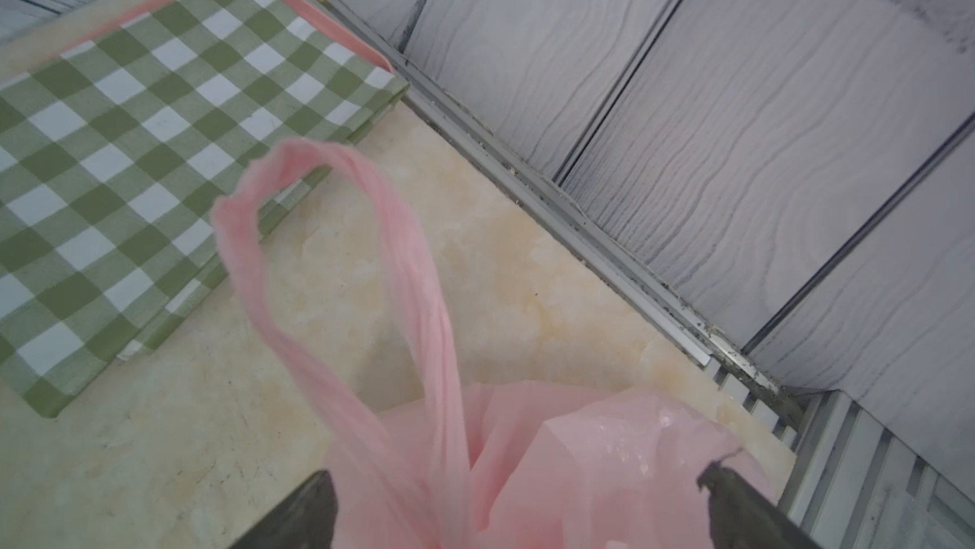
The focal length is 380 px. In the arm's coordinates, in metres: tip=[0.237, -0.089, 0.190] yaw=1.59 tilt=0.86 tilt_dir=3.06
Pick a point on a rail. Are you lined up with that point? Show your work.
Rail: pixel (578, 228)
Going straight down, the gripper lands at: (497, 443)
Offset right in the image ≈ 0.066 m
Offset up in the image ≈ 0.161 m
Image right, in the arm's axes = (cos(yaw), sin(yaw)) = (cos(1.59), sin(1.59)) = (-0.019, 1.000)
Image up, in the arm's axes = (-sin(yaw), cos(yaw)) = (-1.000, -0.019)
Move = offset right · image right + offset up · image up = 0.066 · (-0.019, 1.000) + 0.161 · (-1.000, -0.019) = (-0.162, 0.063) m
Target = tip + move = (0.237, -0.089) + (-0.162, 0.063) = (0.075, -0.026) m
Length of the move = √((-0.162)² + 0.063²) = 0.174 m
Lined up (within 0.02 m)? 0.174 ≥ 0.02, so no
